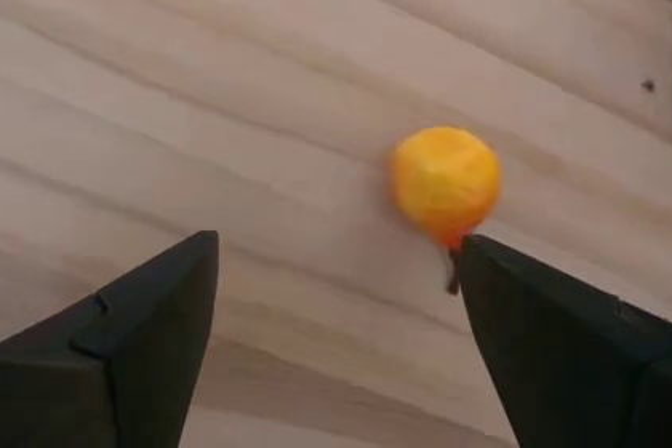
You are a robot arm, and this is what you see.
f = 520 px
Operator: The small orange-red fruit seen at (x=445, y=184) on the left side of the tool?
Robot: Nope.
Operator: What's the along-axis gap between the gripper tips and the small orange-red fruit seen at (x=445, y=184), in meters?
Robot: Estimated 0.035m.
